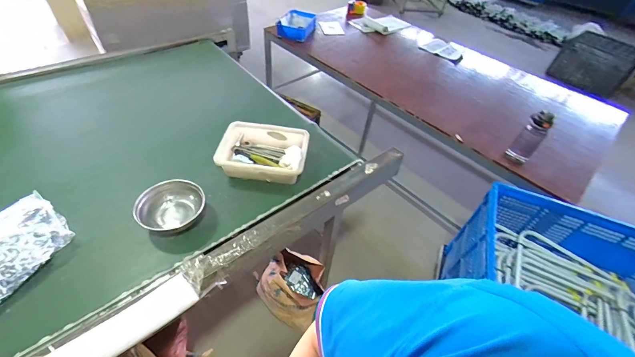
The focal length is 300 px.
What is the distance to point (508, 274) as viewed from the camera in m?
1.287

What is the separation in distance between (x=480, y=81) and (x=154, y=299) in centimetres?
228.7

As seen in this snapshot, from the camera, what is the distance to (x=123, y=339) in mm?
559

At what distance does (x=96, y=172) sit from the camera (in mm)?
831

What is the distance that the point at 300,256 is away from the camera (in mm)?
1225

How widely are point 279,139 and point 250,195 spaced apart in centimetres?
20.9

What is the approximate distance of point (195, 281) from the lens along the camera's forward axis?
0.613m

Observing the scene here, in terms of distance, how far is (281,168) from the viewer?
81.7 cm

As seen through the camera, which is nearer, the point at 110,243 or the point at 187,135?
the point at 110,243

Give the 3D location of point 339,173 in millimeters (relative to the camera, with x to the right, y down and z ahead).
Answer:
(70, -14, 935)

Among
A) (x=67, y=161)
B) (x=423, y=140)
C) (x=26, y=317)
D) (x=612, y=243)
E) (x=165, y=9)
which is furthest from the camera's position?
(x=423, y=140)

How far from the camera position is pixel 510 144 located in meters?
1.437

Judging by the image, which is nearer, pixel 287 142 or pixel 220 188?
pixel 220 188

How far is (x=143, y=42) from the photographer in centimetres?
166.1

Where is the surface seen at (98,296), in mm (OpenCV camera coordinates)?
(-489, 264, 664)

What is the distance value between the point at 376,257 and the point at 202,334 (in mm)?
997

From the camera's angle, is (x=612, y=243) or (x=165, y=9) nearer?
(x=612, y=243)

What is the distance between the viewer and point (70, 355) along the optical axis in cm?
52.3

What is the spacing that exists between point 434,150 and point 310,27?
4.916 feet

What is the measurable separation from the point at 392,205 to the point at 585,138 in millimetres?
1080

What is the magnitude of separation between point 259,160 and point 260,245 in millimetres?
263

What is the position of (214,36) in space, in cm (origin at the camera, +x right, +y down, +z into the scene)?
(-52.2, -72.1, 151.2)

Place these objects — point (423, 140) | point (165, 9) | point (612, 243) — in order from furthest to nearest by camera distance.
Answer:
point (423, 140), point (165, 9), point (612, 243)
